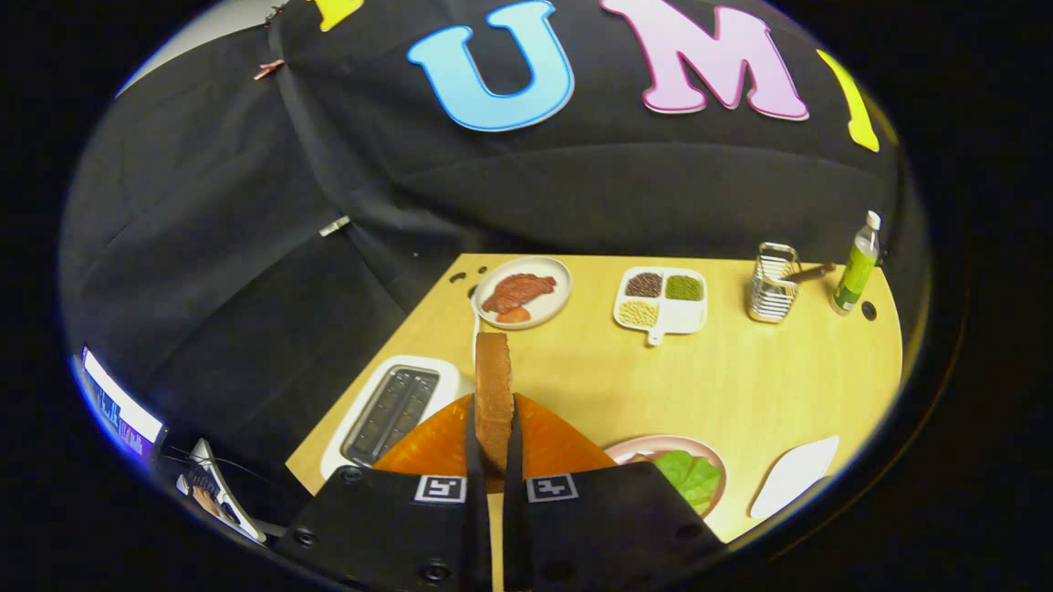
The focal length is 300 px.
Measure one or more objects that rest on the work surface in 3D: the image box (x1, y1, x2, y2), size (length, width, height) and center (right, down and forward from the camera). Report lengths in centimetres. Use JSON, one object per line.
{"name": "white divided tray", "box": [612, 266, 708, 346], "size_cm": [18.3, 11.1, 2.1], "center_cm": [23.5, 4.8, 48.2]}

